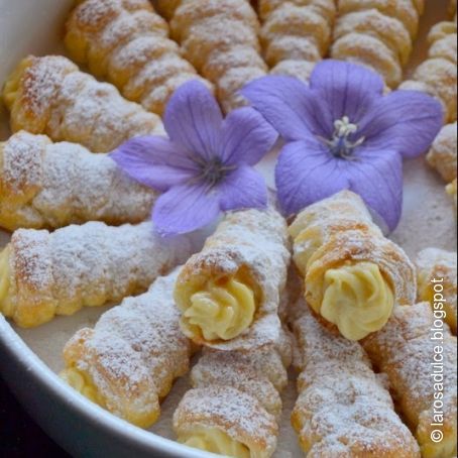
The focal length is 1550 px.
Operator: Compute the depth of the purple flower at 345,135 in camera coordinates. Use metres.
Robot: 0.598 metres
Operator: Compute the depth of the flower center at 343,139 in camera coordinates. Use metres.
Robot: 0.598 metres
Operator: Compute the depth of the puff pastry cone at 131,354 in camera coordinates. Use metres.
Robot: 0.518 metres
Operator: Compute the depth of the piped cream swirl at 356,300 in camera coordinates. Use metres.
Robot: 0.525 metres
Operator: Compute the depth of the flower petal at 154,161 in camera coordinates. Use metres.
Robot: 0.577 metres
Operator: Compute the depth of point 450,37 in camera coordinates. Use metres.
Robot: 0.647 metres
